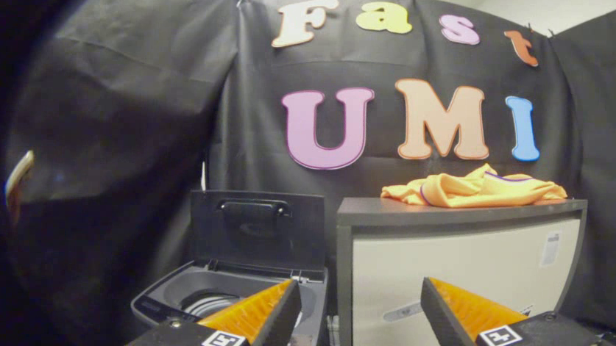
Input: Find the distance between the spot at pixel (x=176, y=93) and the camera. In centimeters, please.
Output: 57.9 centimeters
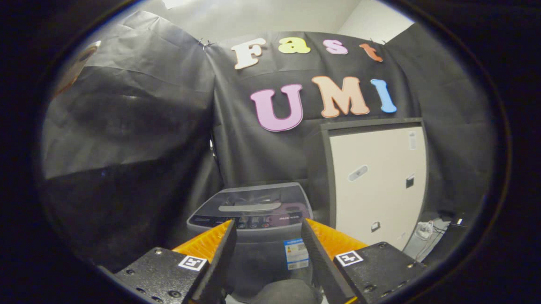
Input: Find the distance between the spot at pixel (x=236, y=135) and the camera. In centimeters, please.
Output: 43.5 centimeters
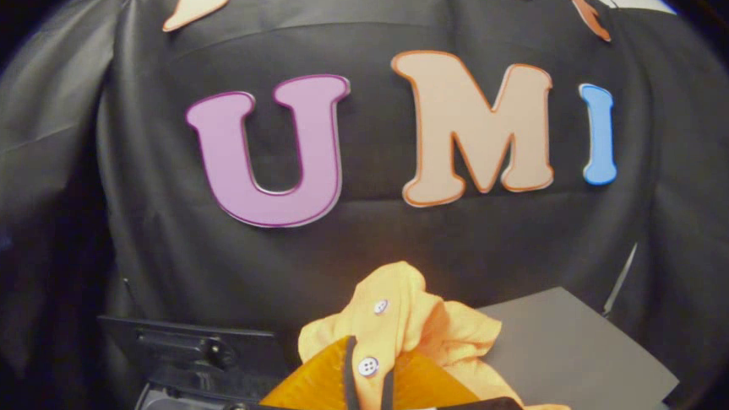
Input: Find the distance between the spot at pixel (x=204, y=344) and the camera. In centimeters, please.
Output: 28.6 centimeters
